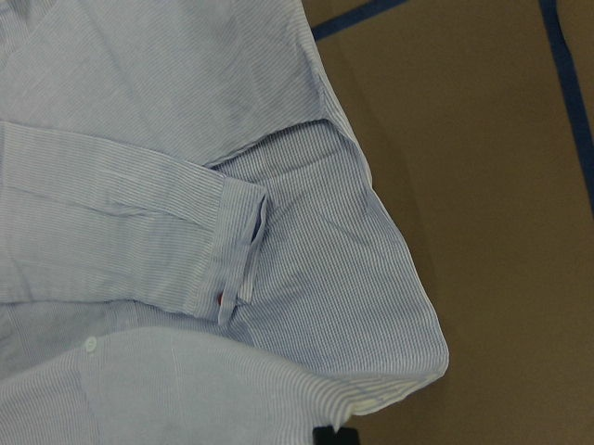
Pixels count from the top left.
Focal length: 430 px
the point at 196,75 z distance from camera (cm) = 33.2
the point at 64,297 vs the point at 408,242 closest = point at 408,242
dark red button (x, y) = 219,300
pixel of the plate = plate not found
